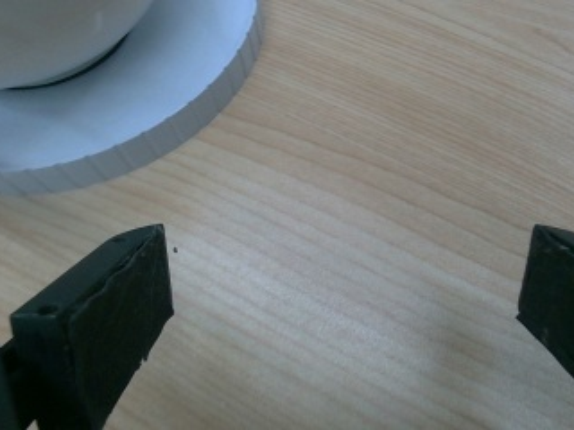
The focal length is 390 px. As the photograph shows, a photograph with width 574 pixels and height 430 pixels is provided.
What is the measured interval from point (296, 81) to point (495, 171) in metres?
0.09

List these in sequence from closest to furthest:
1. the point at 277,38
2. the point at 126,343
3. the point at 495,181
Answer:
the point at 126,343
the point at 495,181
the point at 277,38

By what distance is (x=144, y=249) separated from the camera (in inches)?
3.18

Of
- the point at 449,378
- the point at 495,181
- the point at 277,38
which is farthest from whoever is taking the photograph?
the point at 277,38

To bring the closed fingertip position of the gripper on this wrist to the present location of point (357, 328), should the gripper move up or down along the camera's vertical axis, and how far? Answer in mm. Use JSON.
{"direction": "down", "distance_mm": 29}

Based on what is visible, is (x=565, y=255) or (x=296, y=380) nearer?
(x=565, y=255)

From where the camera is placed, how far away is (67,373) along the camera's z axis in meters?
0.06

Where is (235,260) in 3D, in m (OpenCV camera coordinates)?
(-0.017, 0.015, 0.131)

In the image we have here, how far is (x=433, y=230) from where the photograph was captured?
0.13 meters

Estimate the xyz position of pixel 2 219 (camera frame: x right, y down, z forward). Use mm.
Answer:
(-102, 2, 145)

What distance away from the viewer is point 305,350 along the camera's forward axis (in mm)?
117

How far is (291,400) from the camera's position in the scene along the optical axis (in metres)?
0.11

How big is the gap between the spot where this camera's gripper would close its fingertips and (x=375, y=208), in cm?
2.9

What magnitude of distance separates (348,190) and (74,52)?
0.10 m

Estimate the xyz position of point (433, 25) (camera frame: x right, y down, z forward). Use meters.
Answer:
(0.066, -0.086, 0.172)

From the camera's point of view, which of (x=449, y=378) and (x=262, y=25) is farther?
(x=262, y=25)

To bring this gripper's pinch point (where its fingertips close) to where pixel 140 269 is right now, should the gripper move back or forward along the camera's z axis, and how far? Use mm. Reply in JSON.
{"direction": "back", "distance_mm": 33}

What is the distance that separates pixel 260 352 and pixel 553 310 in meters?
0.08

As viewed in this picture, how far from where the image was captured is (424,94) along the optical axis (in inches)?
6.12

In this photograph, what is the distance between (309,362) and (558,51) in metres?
0.17

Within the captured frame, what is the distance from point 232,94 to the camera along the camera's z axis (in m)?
0.16

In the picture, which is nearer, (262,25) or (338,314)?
(338,314)

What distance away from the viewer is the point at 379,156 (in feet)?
0.47

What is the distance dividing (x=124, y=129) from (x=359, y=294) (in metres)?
0.10

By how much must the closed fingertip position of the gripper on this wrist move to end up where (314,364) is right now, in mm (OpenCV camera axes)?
(-8, 38, 4)

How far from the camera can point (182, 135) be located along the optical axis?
15.0 centimetres

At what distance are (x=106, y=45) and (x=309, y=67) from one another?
0.08 m
